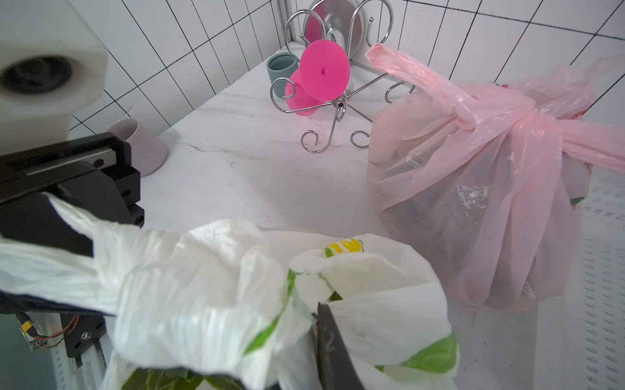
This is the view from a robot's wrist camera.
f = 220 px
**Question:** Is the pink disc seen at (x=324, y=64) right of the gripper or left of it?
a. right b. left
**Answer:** a.

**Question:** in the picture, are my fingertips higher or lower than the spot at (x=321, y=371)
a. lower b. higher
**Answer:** b.

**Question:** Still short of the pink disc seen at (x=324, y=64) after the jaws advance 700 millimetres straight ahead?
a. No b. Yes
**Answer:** a.

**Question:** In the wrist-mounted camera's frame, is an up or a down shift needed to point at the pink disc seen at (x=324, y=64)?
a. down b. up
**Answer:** b.

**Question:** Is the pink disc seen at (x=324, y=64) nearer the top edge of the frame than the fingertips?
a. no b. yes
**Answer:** b.

